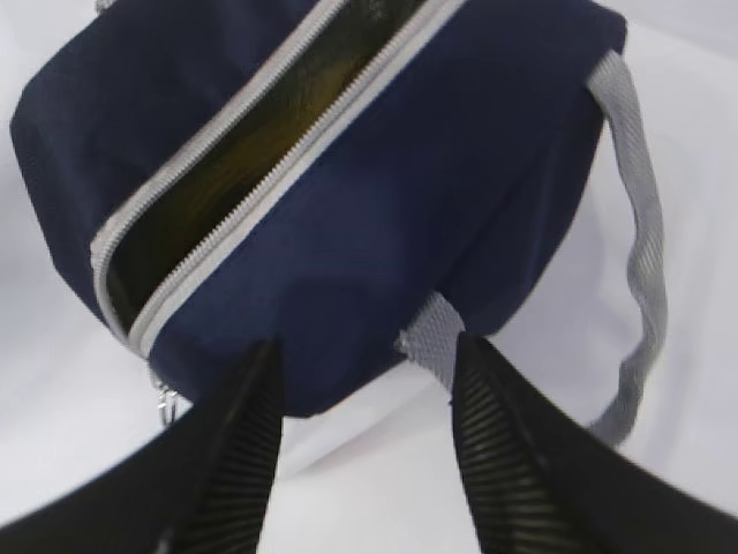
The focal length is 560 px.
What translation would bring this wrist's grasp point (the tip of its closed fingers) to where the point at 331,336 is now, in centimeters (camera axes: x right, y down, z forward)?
(-1.0, -0.3, 3.9)

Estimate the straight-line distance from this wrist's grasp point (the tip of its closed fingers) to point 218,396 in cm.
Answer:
3.8

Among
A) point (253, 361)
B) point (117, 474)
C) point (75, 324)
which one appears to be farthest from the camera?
point (75, 324)

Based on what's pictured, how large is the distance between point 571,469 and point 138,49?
7.19 inches

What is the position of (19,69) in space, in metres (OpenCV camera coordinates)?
(-0.279, -0.147, 0.452)

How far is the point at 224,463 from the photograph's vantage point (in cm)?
7.8

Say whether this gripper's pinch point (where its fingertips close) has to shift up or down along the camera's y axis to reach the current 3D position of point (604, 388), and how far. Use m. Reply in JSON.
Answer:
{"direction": "down", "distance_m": 0.057}

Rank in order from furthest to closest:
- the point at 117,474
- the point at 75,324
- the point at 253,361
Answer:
the point at 75,324, the point at 253,361, the point at 117,474

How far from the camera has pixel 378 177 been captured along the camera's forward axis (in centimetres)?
16.5

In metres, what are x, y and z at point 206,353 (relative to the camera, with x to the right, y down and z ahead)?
(-0.047, 0.028, 0.163)

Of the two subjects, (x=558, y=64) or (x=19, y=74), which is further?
(x=19, y=74)

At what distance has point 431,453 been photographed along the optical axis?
334mm

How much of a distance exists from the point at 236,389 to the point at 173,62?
0.451 ft

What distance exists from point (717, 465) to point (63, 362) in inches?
15.52

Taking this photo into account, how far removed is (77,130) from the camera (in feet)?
0.59

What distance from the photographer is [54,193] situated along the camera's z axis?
7.39 inches

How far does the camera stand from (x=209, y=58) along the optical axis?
0.19 metres

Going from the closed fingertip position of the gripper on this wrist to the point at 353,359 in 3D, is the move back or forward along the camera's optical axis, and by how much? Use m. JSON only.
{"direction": "forward", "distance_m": 0.040}

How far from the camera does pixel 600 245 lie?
0.40m

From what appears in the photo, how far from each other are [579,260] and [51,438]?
1.153 ft

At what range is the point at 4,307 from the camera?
1.186 feet

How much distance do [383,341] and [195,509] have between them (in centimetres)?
9.9

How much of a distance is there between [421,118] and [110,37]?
10.8 centimetres

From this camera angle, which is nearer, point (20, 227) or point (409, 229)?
point (409, 229)

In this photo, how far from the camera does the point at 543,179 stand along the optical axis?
193 millimetres

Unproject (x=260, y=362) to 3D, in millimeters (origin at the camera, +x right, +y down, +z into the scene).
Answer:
(-20, 19, 103)
